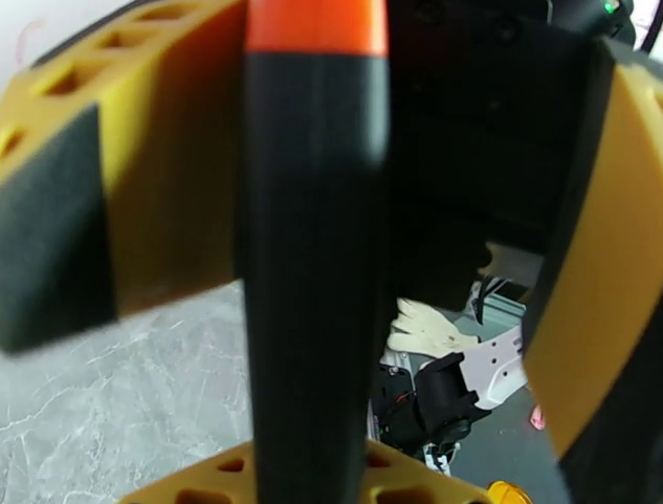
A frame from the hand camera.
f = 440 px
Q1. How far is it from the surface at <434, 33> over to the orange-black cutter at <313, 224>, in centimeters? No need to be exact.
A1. 6 cm.

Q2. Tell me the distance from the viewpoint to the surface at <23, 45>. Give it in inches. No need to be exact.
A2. 16 in.

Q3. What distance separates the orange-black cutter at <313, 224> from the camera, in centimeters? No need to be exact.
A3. 4 cm.

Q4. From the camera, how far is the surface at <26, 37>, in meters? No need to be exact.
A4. 0.41 m.

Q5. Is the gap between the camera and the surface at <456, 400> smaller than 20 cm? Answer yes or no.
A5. No.

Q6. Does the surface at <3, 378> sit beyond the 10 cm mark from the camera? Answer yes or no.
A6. Yes.

